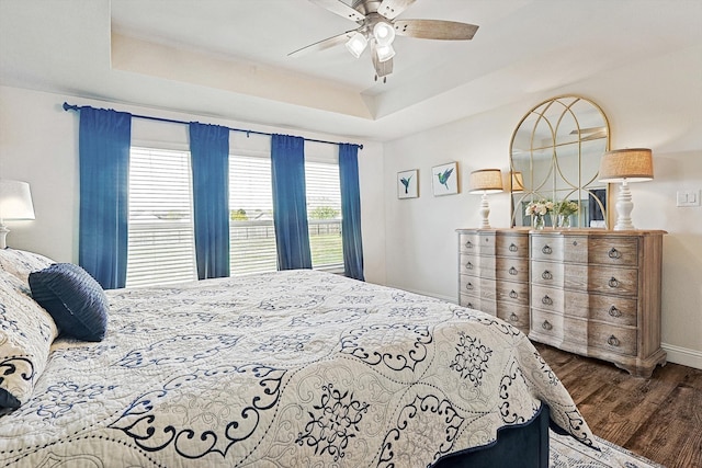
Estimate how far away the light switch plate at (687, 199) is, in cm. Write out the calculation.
Edge pixels: (676, 198), (701, 198)
Real size ≈ 18.3 cm
Size in the image = 701 - 676 = 25 px
Focal length ≈ 340 px
Depth = focal length · real size / size in the image = 340 · 18.3 / 25 = 248.9 cm
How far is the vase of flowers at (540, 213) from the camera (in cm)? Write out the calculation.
Edge pixels: (539, 200), (539, 229)
Real size ≈ 26.1 cm
Size in the image = 229 - 200 = 29 px
Depth = focal length · real size / size in the image = 340 · 26.1 / 29 = 306.0 cm
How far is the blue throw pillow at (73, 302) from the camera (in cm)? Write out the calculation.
Edge pixels: (47, 266), (101, 341)
Real size ≈ 32.5 cm
Size in the image = √((101 - 47)² + (341 - 266)²) = 92 px
Depth = focal length · real size / size in the image = 340 · 32.5 / 92 = 120.1 cm
